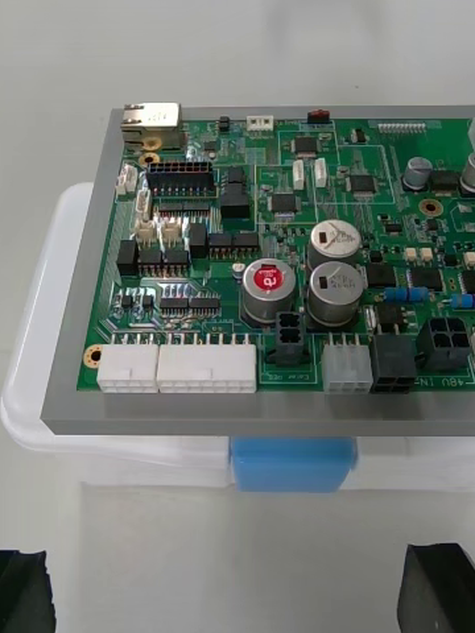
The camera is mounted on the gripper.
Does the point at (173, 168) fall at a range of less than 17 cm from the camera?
No
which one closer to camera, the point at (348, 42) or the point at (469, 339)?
The point at (469, 339)
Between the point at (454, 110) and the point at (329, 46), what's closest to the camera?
The point at (454, 110)
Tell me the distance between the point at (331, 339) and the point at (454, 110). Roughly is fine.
Approximately 15 cm
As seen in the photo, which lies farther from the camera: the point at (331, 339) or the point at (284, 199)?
The point at (284, 199)
